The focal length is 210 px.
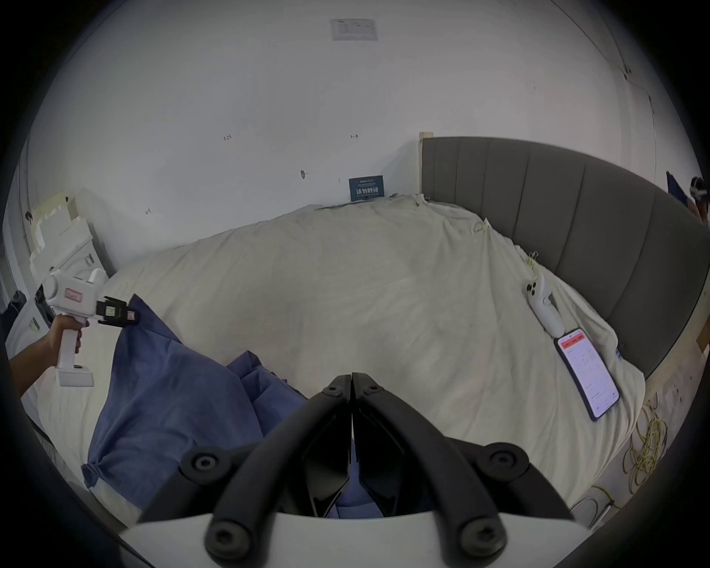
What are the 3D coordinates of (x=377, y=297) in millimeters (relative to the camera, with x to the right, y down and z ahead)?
(39, 23, 380)

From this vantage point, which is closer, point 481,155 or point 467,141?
point 481,155

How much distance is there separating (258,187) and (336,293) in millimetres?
839

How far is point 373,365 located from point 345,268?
0.242 m

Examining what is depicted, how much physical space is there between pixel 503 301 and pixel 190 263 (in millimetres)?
947

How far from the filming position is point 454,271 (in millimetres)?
405

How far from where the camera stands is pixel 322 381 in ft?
0.867

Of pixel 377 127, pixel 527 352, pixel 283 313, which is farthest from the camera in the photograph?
pixel 377 127

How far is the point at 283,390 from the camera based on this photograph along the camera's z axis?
216 millimetres

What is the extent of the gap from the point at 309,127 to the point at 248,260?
71.4 cm

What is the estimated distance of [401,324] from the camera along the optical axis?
327 millimetres

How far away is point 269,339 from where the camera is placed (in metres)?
0.328

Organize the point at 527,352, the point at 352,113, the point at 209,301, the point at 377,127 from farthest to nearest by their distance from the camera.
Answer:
the point at 377,127 → the point at 352,113 → the point at 209,301 → the point at 527,352

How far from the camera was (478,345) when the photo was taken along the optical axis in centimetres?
27.0

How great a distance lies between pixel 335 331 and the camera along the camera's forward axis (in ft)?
1.090

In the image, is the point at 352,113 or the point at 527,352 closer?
the point at 527,352

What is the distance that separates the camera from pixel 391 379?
0.257 metres

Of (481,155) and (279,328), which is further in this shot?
(481,155)

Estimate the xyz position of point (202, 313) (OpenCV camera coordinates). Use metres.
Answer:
(-0.345, 0.065, 0.393)

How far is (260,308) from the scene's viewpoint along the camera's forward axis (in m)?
0.390

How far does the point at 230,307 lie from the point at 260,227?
0.542 m

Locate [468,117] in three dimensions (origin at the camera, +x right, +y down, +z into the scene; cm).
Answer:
(64.7, -95.4, 83.4)

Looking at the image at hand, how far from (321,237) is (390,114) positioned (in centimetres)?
77.3
